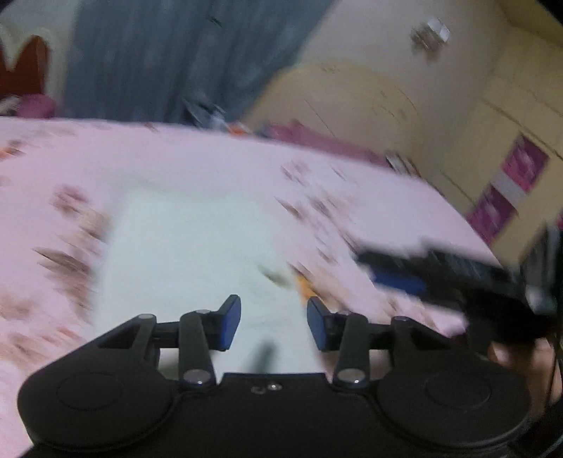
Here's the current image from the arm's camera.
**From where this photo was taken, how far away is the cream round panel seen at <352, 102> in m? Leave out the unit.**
1.57

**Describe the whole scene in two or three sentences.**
A bedroom is seen from just behind a pair of black gripper fingers, with a pale cloth lying on a patterned bed in front of them. Another dark gripper reaches in from the right. A blue-grey curtain hangs in the blurry background.

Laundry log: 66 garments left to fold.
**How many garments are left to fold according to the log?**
66 garments

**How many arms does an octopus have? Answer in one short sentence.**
An octopus has eight arms.

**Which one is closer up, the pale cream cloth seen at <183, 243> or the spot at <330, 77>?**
pale cream cloth seen at <183, 243>

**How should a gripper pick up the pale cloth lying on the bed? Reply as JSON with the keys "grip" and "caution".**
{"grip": "pinch a folded edge gently and lift slowly", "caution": "avoid catching the sheet underneath"}

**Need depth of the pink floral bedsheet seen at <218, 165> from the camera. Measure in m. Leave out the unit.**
0.42

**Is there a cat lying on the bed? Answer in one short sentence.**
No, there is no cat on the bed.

